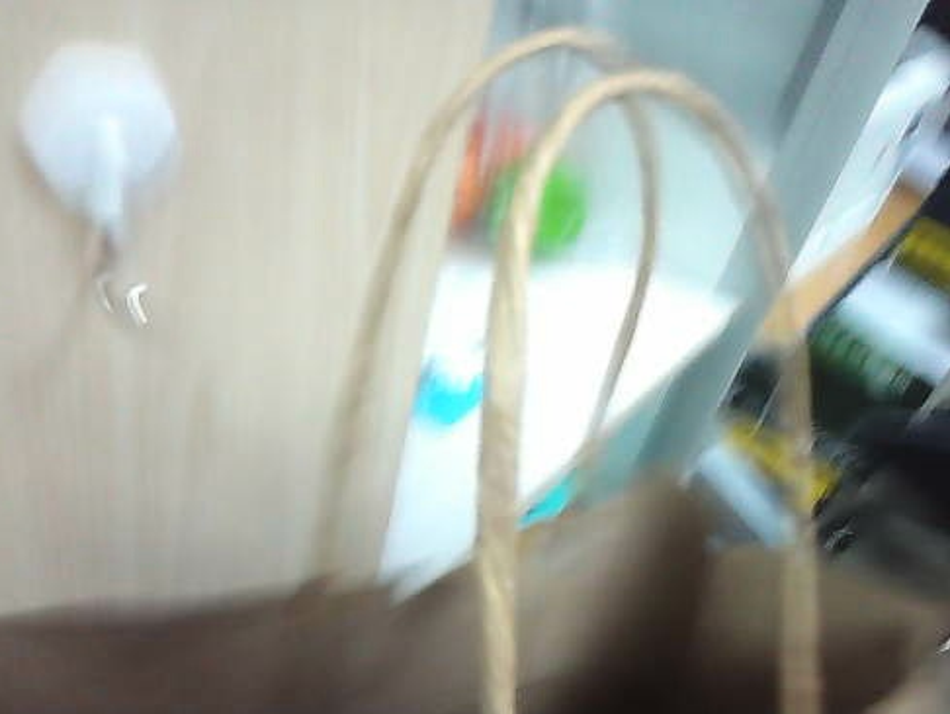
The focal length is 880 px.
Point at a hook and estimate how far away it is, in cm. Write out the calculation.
Position in the image: (104, 145)
Endpoints: (65, 203), (176, 150)
Size in pixels = sqrt((176 - 65)^2 + (203 - 150)^2) = 123 px
Real size: about 2.4 cm
Depth = focal length * real size / size in pixels = 880 * 2.4 / 123 = 17.2 cm
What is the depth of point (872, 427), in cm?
30.4
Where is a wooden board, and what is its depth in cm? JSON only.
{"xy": [245, 390], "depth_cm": 25.3}
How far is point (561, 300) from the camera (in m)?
0.726
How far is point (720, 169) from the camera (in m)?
0.757
